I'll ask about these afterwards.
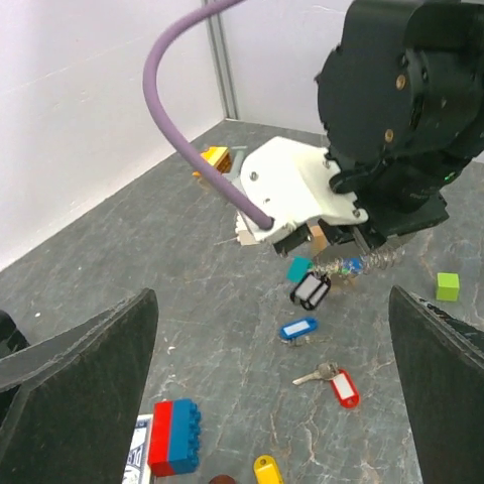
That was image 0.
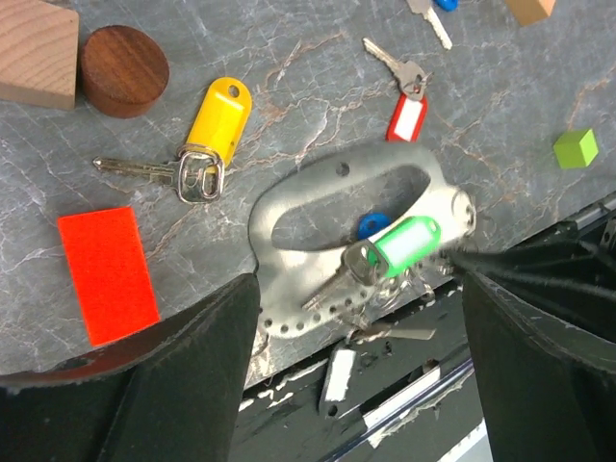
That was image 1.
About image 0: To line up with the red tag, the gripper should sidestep right.
